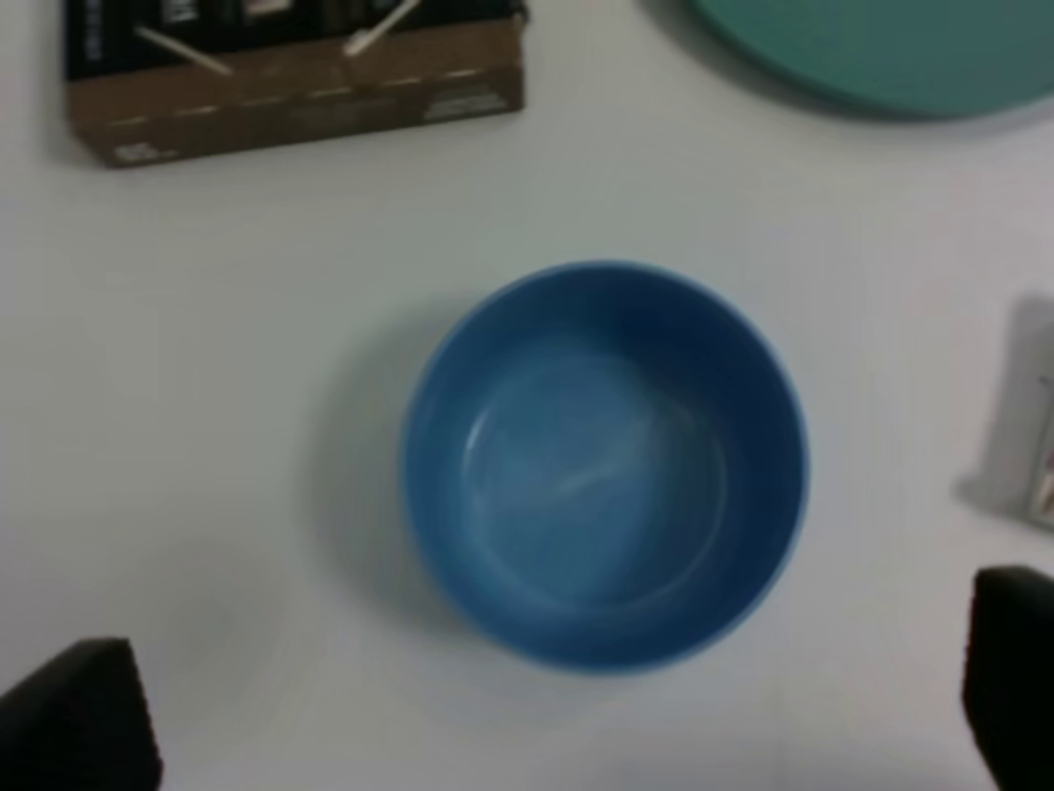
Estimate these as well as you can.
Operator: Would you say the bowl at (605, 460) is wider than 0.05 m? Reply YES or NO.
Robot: YES.
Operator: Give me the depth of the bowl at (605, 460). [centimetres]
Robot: 33.3 cm.
